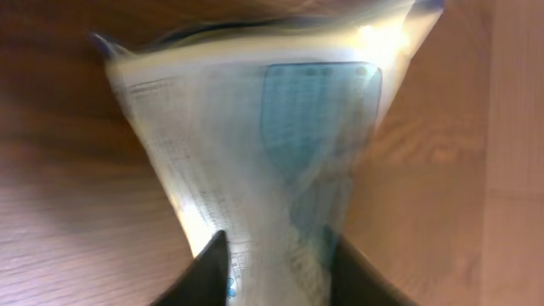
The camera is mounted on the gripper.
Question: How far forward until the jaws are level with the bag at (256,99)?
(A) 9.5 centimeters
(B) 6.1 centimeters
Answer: A

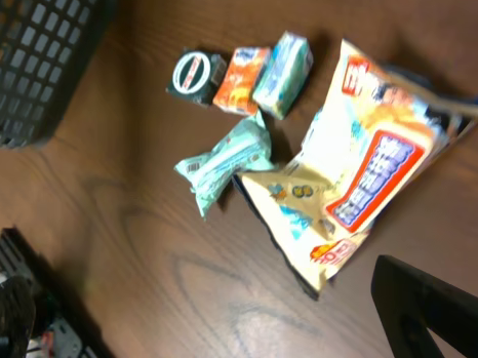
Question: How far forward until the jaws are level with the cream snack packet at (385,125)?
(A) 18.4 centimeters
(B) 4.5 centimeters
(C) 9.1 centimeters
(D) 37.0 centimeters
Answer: A

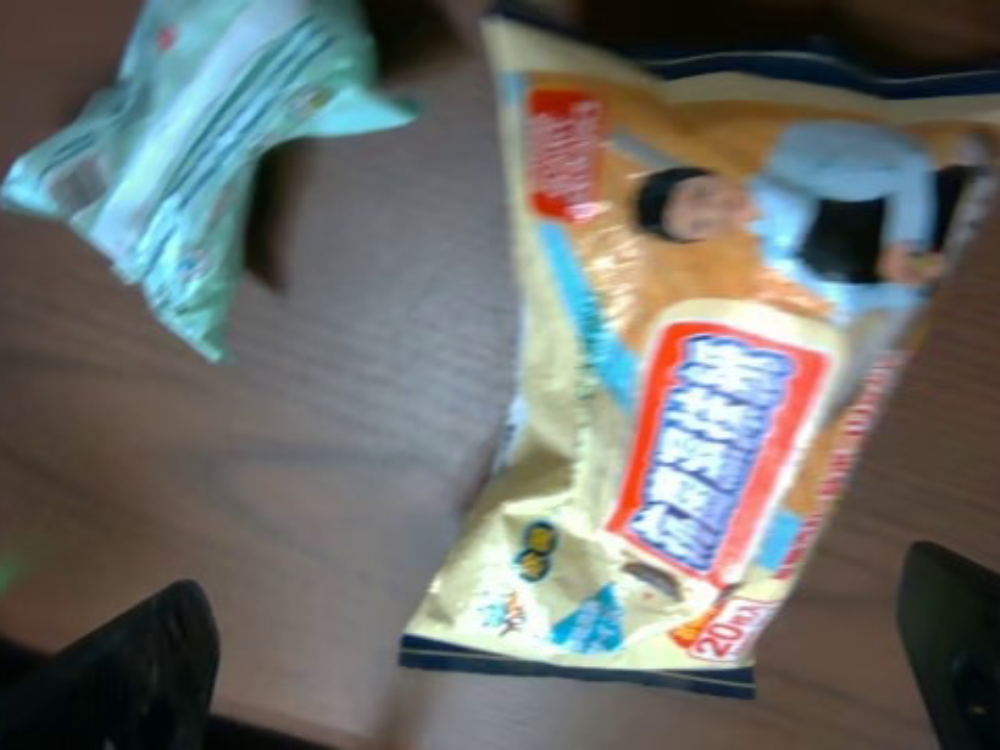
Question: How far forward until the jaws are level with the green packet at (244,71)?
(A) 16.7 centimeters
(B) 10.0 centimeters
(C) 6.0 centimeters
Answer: B

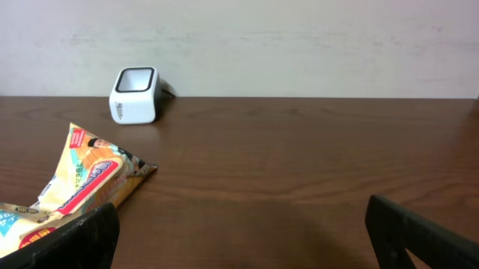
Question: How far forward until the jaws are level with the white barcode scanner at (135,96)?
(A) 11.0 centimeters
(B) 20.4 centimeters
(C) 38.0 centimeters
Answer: C

